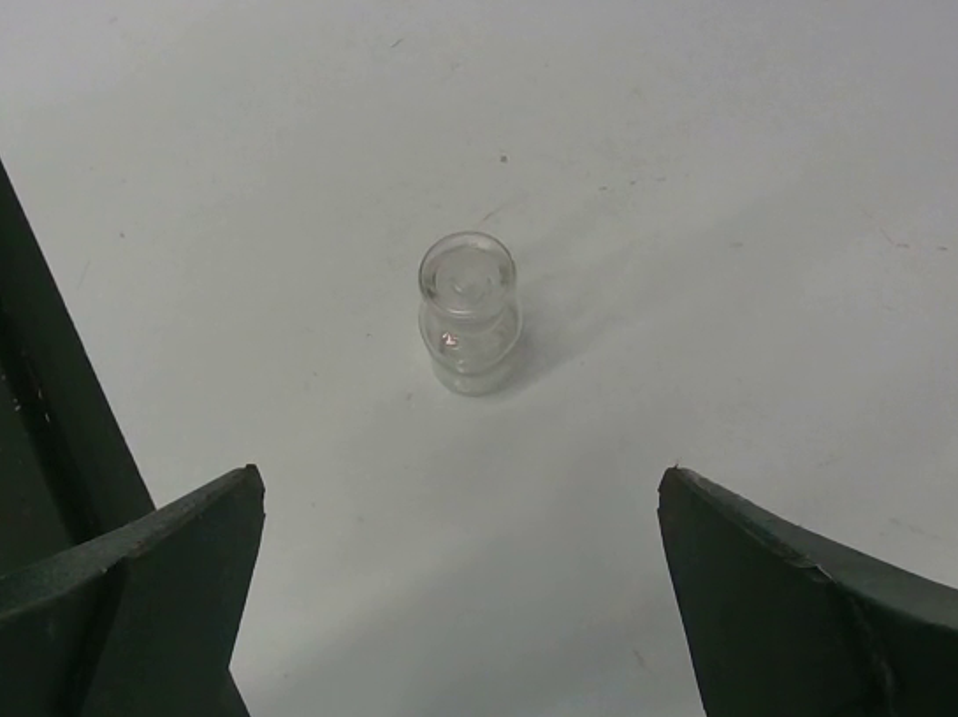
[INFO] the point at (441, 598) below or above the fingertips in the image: below
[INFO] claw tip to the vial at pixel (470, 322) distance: 13.2 cm
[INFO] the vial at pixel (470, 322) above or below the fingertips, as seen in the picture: above
